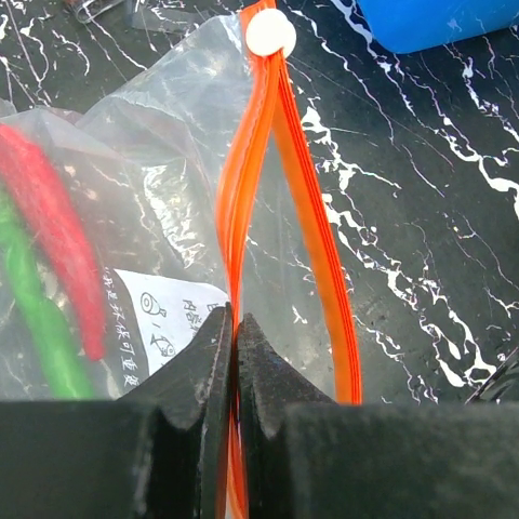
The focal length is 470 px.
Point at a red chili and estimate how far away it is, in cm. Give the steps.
Position in the image: (21, 161)
Opposite edges: (3, 124), (103, 328)
Size in pixels = sqrt((103 - 3)**2 + (328 - 124)**2) = 227 px
Physical size ~ 14.9 cm
Distance from the camera = focal length * physical size / size in pixels = 470 * 14.9 / 227 = 30.9 cm
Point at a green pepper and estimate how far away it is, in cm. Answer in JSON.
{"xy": [47, 321], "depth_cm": 29.4}
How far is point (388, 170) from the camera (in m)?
0.367
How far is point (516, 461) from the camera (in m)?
0.031
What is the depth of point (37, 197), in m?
0.304
